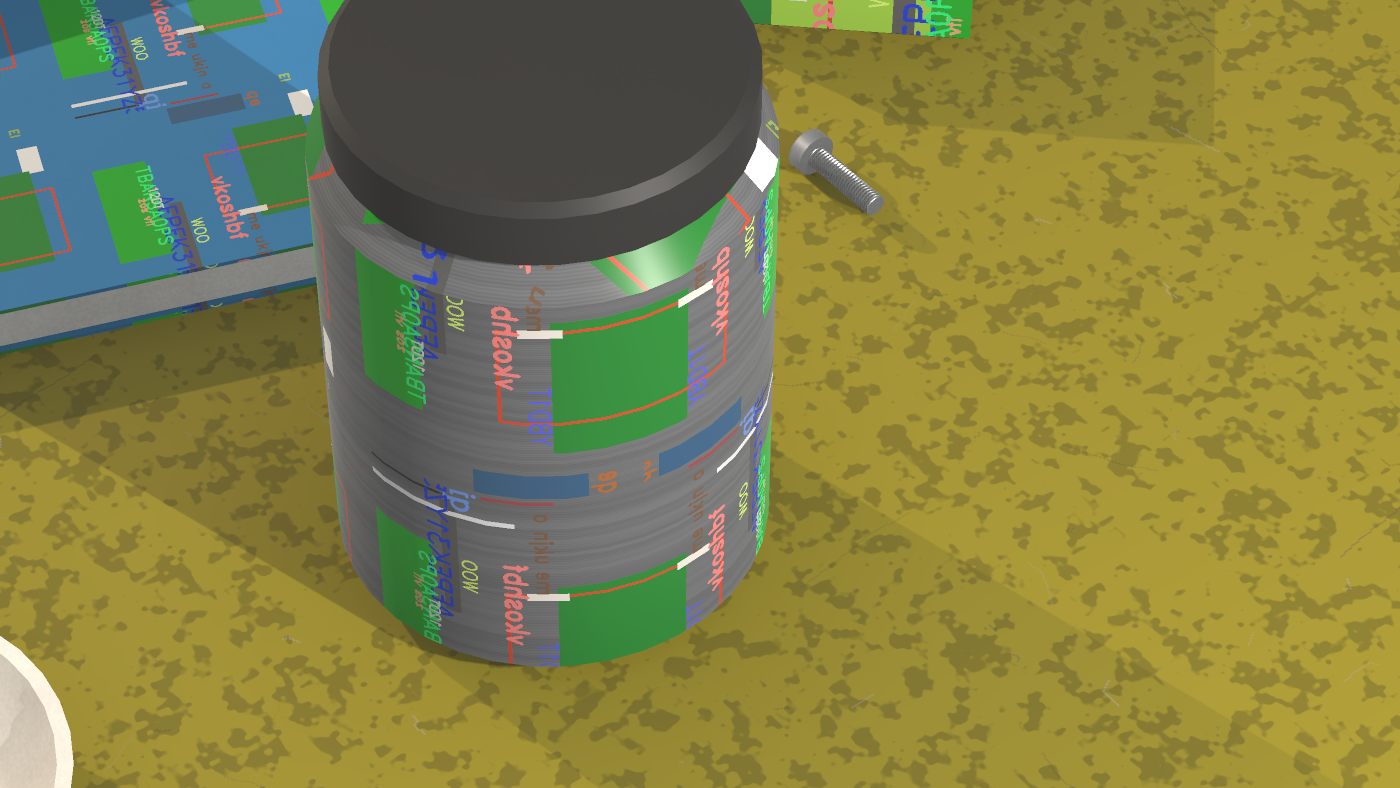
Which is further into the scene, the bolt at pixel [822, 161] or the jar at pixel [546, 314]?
the bolt
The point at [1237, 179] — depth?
82.9 cm
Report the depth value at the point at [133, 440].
77.5 cm
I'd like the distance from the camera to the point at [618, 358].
67.0 cm
